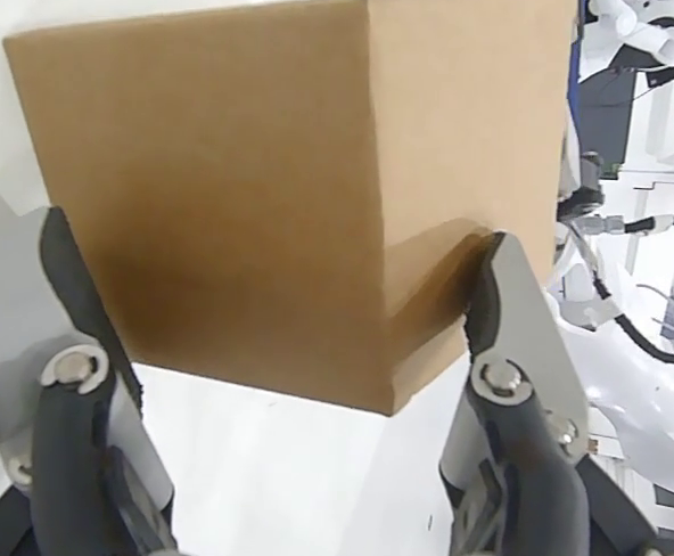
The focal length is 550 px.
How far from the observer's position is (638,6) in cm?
212.3

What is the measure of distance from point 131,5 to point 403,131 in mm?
94

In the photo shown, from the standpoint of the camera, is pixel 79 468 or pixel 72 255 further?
pixel 72 255

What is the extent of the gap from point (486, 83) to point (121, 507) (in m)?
0.101

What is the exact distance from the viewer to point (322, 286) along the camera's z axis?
0.104m

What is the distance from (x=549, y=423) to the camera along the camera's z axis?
3.38 inches

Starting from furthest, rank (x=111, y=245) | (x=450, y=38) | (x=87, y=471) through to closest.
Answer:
(x=111, y=245) > (x=450, y=38) > (x=87, y=471)

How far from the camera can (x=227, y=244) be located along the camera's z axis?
107mm

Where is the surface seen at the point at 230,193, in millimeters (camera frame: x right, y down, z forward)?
(-20, -16, 102)

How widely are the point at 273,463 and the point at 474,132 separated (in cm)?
19.0

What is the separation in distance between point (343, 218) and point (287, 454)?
0.194 meters

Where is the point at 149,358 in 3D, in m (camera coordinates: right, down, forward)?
(-0.045, 0.019, 0.132)

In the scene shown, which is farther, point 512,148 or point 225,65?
point 512,148

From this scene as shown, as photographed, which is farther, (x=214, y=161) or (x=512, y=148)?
(x=512, y=148)

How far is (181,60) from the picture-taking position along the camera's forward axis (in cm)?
9.3

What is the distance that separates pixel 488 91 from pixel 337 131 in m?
0.043

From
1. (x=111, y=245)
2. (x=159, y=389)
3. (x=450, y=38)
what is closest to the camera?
(x=450, y=38)

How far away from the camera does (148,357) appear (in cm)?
13.2

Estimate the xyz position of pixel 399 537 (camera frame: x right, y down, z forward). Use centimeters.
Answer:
(5.8, 24.0, 51.7)

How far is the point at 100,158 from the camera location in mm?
111

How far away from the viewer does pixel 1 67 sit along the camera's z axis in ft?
0.353

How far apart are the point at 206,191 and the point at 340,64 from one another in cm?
3.7

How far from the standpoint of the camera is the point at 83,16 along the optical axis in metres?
0.125
